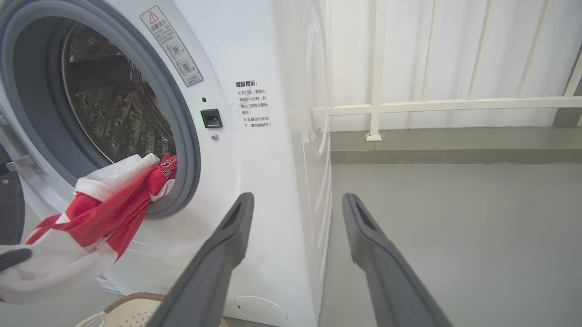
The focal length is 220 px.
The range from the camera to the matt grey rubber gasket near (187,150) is 28.6 cm.
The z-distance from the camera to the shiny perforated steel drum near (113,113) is 56.4 cm.
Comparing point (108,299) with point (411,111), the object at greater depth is point (411,111).
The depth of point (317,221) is 40.6 cm.
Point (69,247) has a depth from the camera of 24.0 cm.
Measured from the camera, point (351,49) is 99.8 cm away.
